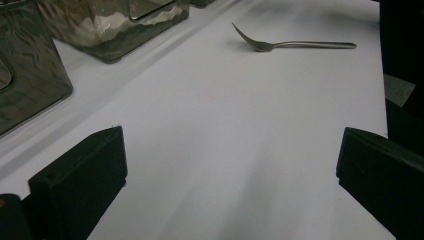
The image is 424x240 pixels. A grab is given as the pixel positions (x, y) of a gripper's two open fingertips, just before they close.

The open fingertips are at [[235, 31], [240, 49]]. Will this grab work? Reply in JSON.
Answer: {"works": true}

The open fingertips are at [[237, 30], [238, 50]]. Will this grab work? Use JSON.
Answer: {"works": true}

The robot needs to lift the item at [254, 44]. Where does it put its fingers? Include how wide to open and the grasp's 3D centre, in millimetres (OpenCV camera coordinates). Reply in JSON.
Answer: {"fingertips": [[226, 42], [248, 33]], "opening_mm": 43, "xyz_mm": [33, -106, 277]}

